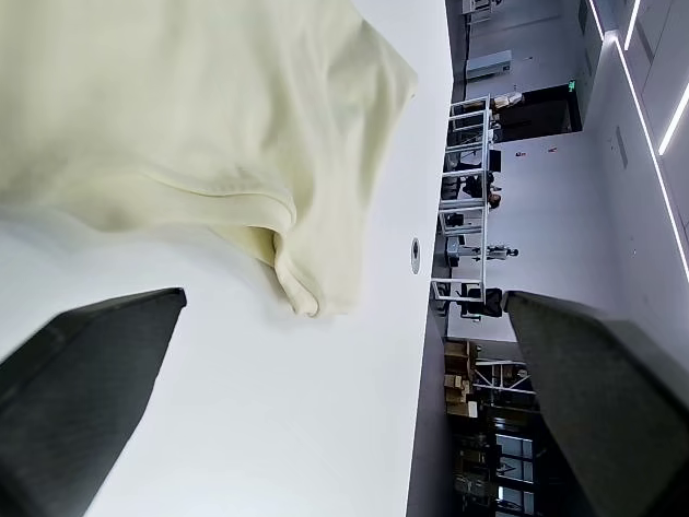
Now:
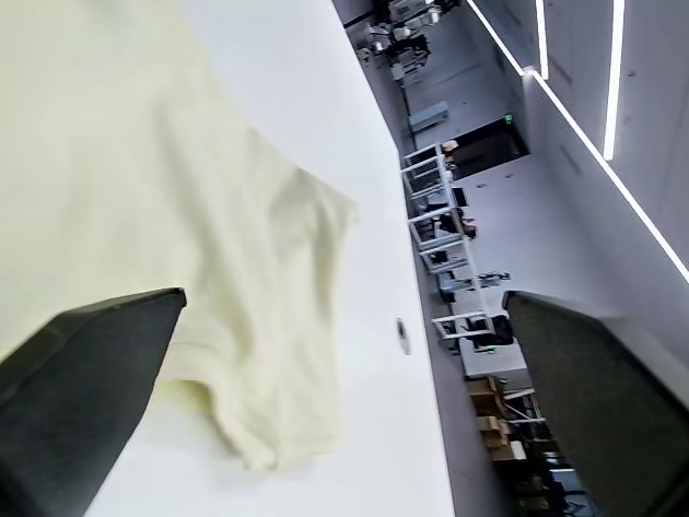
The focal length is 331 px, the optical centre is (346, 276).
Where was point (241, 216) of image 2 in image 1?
[314, 61]
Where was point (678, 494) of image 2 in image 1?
on the gripper
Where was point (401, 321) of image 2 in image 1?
[417, 242]
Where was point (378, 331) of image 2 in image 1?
[397, 241]
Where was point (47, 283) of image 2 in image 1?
[170, 27]
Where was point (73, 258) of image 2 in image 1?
[189, 17]
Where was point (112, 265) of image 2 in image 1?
[214, 42]
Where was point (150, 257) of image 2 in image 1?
[242, 54]
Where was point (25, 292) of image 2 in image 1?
[154, 24]
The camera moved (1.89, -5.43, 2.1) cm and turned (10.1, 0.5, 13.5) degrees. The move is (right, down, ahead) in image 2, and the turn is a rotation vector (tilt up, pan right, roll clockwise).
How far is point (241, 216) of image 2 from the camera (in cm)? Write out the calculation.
Same point in image 1: (314, 61)
Lens distortion: small
With the camera's turn undone = (314, 61) rotated by (-10.1, -0.5, -13.5) degrees = (275, 148)
Disparity in y = 148 − 216 = -68 px
Pixels from centre = 148 − 276 = -128 px
Depth = (focal length × move down − pixels from centre × move ahead) / disparity = (331 × (-5.43) − (-128) × 2.1) / (-68) = (-1797.33 − (-268.8)) / (-68) = -1528.53 / (-68) = 22.5 cm
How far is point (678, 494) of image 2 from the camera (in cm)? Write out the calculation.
Same point in image 1: it moves with the camera, so can't triangulate
Estimated depth ≈ 4.5 cm
